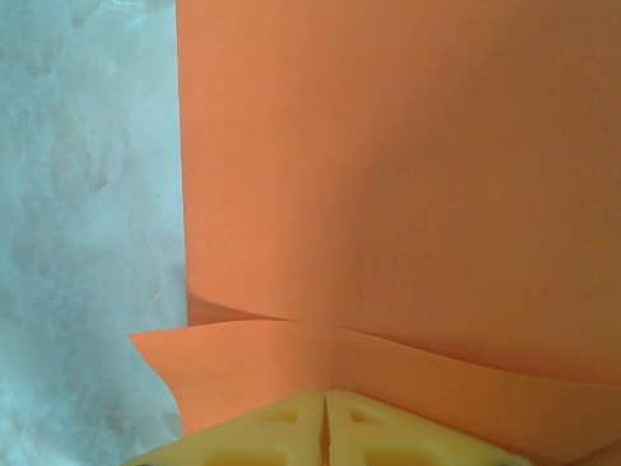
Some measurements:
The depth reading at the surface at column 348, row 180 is 9 centimetres.
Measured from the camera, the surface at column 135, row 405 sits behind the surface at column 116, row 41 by 2 centimetres.
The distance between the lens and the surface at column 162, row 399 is 14 centimetres.
